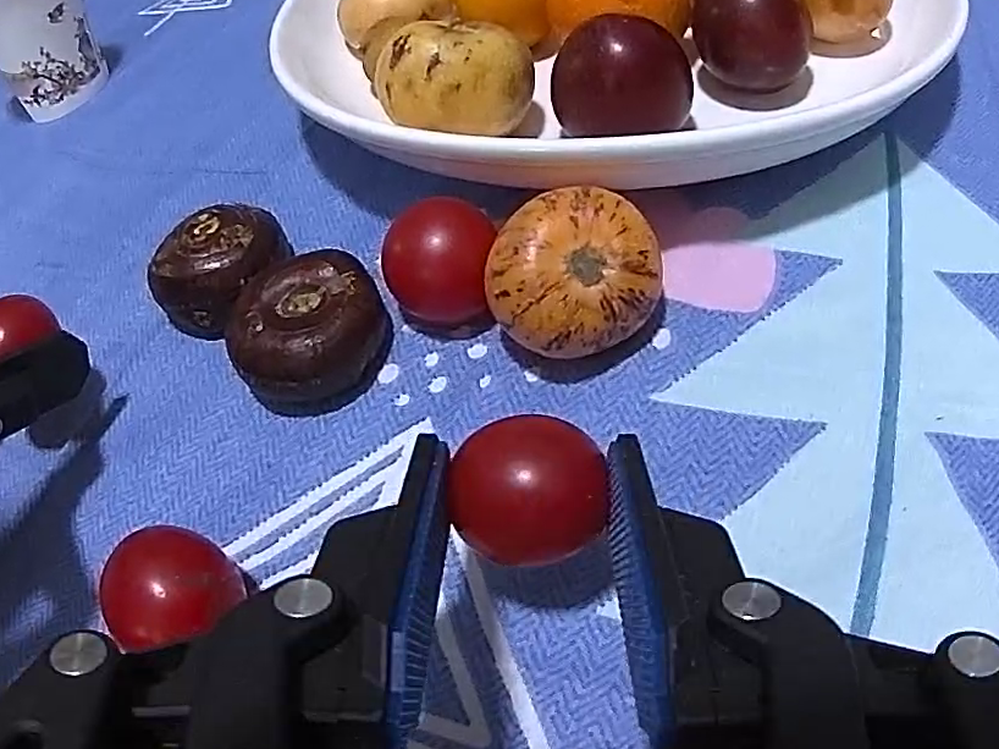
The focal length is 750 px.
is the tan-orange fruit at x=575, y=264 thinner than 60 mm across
yes
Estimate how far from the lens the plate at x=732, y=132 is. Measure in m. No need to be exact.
approximately 0.17 m
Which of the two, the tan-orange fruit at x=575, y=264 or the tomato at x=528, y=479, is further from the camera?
the tan-orange fruit
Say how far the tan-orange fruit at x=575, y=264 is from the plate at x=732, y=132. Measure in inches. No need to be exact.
approximately 2 in
